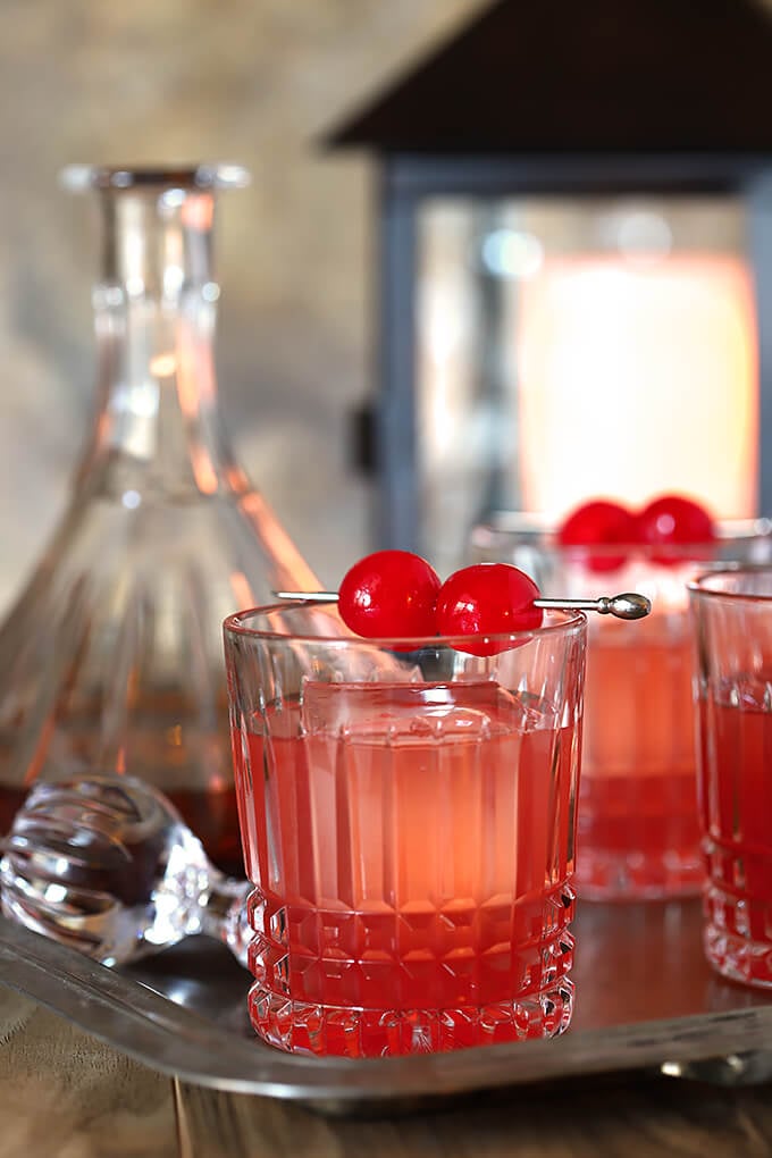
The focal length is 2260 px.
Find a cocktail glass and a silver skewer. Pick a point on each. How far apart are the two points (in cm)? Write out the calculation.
Cocktail glass: pixel (405, 830), depth ≈ 51.2 cm
Silver skewer: pixel (600, 604), depth ≈ 52.4 cm
Offset across the image ≈ 6.8 cm
Depth offset = 52.4 − 51.2 = 1.2 cm
Distance = √(offset across the image² + depth offset²) = √(6.8² + 1.2²) = 6.9 cm
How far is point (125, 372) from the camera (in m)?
0.668
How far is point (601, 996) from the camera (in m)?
0.565
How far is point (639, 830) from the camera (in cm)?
67.2
